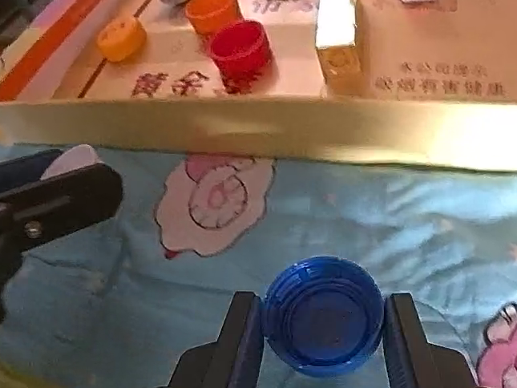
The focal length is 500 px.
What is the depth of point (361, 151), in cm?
18.2
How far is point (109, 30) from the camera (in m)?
0.274
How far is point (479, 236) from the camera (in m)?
0.157
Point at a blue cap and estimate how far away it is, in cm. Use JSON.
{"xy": [325, 320], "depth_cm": 12.4}
